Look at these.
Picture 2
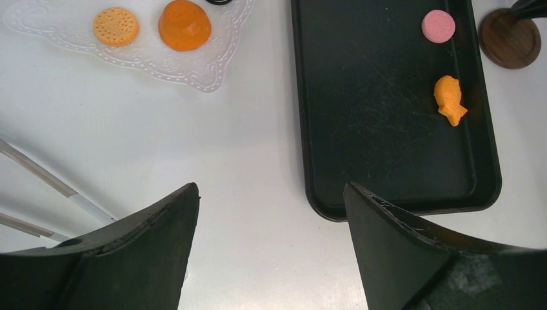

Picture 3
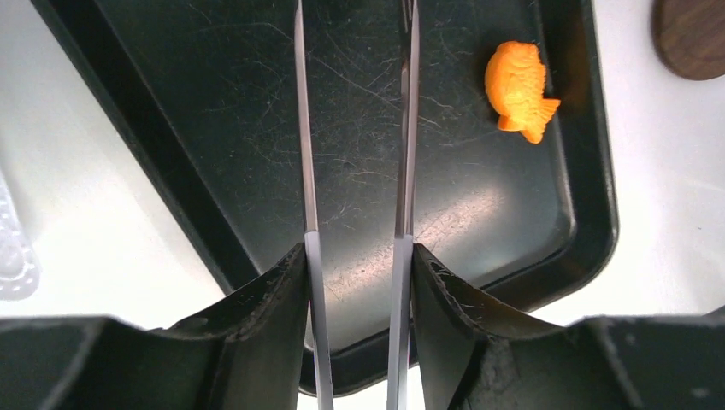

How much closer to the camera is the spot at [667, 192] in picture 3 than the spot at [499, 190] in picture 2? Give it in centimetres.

6.4 cm

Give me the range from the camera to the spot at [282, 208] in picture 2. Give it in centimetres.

32.3 cm

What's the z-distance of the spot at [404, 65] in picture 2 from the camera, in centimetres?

36.6 cm

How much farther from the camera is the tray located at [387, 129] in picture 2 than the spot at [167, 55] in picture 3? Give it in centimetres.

16.7 cm

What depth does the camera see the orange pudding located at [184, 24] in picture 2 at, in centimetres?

31.6 cm

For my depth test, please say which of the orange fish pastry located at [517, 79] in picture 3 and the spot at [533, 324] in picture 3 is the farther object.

The orange fish pastry located at [517, 79] in picture 3

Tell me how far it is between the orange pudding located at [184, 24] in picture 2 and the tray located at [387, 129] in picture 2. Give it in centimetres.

27.4 cm

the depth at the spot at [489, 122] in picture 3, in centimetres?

22.4 cm

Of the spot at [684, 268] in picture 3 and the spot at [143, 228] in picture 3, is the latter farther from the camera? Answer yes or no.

No

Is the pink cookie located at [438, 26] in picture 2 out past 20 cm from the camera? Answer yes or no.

Yes

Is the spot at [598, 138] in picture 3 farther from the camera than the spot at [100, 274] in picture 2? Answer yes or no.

Yes

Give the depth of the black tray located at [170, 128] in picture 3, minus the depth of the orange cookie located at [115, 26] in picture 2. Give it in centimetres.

-12.4 cm

